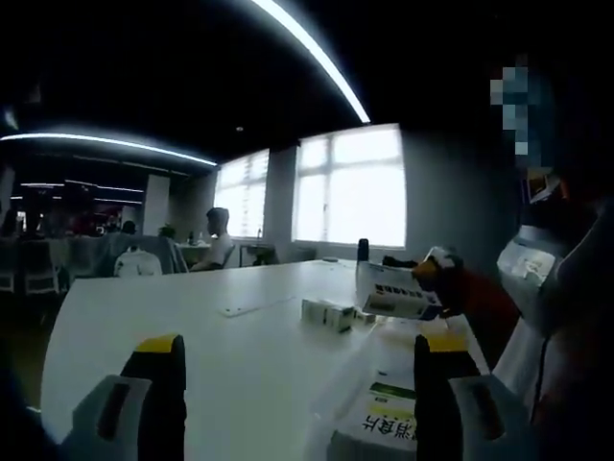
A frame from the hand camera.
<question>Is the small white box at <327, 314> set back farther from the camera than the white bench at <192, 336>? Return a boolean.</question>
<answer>true</answer>
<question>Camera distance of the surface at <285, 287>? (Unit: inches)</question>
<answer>32.1 inches</answer>
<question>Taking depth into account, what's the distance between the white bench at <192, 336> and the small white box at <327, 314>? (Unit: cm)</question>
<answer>30.1 centimetres</answer>
